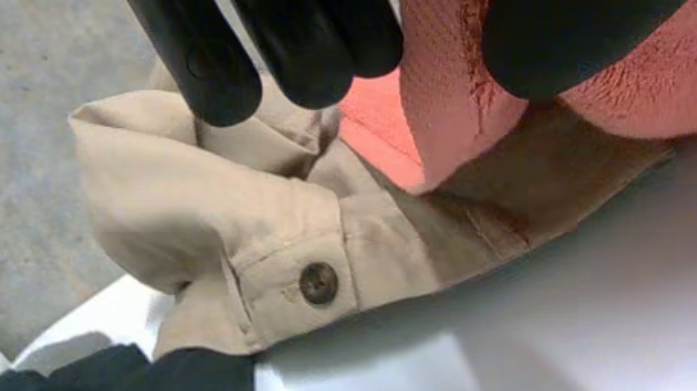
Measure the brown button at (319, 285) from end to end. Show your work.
Real span ≈ 1.7 cm
Opposite edges: (319, 263), (319, 304)
Span in pixels = 304 − 263 = 41 px
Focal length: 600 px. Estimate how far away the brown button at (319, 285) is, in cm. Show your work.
Distance = focal length × real span ÷ span in pixels = 600 × 1.7 ÷ 41 = 24.9 cm
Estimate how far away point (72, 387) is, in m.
0.312
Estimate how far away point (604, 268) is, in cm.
24.4
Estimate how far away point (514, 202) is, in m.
0.283
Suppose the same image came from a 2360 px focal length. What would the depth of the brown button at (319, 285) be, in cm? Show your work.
Distance = focal length × real span ÷ span in pixels = 2360 × 1.7 ÷ 41 = 97.9 cm
